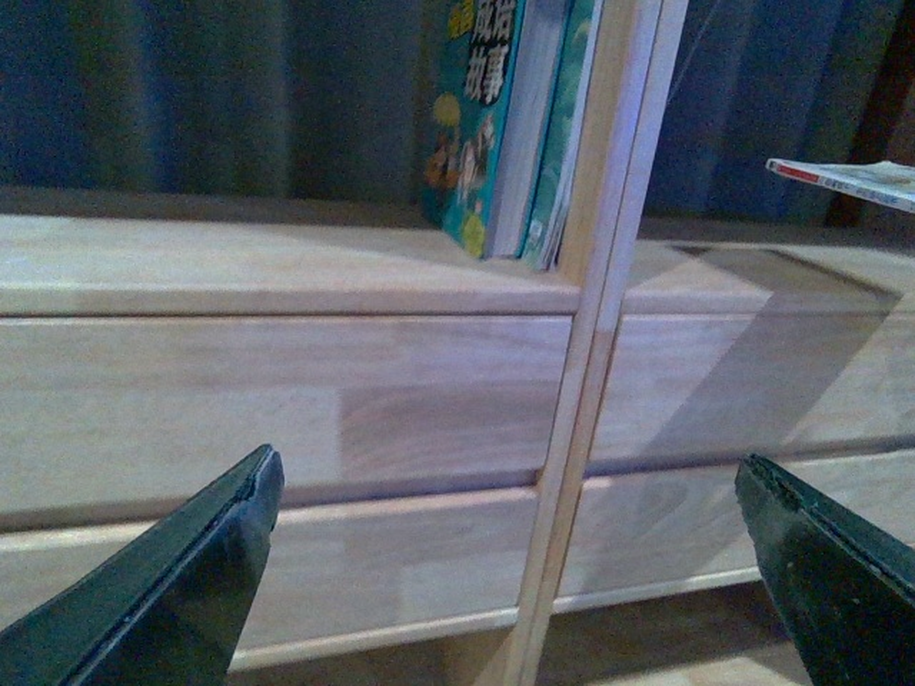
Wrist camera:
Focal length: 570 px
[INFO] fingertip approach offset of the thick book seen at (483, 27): 39.3 centimetres
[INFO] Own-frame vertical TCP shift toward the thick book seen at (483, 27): Up
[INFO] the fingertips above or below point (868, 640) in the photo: Above
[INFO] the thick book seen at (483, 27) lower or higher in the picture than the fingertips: Higher
